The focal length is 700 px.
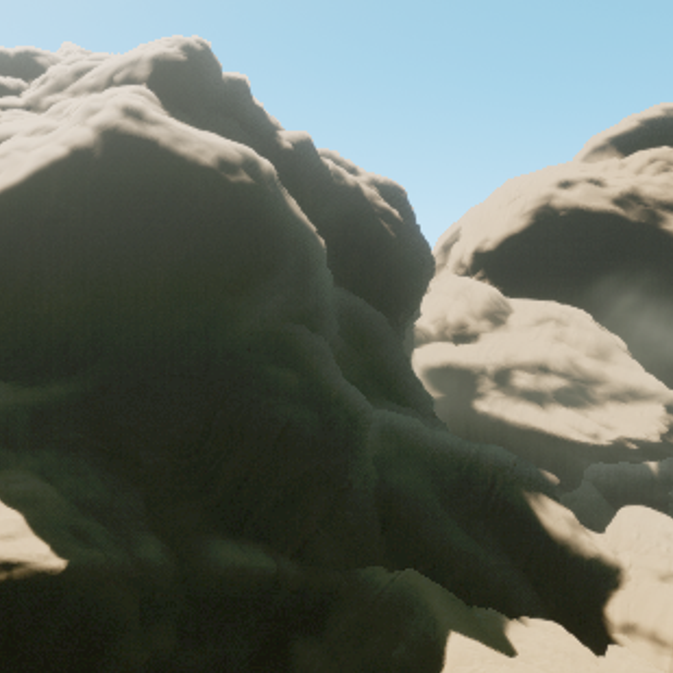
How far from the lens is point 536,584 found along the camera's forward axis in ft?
120

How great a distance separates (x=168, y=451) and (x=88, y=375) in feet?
13.6

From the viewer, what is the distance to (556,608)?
36.2 meters

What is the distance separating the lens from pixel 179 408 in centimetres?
2780

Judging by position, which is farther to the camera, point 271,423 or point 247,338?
point 247,338

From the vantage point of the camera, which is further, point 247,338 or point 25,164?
point 247,338

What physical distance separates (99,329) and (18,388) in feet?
12.7

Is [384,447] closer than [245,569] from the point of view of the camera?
No

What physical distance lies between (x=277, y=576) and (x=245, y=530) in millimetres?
2507

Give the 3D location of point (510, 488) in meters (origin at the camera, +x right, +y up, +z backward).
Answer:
(9.14, -7.64, -39.55)

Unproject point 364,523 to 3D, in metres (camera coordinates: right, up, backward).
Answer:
(1.09, -7.32, -30.59)

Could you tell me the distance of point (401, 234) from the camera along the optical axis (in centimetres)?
5822

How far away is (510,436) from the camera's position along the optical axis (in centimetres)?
7815

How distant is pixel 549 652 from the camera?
22.3 metres

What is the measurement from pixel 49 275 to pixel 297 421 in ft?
37.7

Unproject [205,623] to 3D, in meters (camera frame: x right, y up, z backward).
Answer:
(-3.78, -7.91, -21.70)

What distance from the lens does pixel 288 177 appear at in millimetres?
49019

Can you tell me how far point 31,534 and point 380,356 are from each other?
32927 millimetres

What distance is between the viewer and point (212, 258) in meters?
29.3

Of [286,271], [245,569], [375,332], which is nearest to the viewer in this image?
[245,569]

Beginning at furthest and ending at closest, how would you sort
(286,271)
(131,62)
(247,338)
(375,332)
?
(375,332) → (131,62) → (286,271) → (247,338)

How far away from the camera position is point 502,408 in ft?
258

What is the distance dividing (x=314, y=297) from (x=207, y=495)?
48.1ft
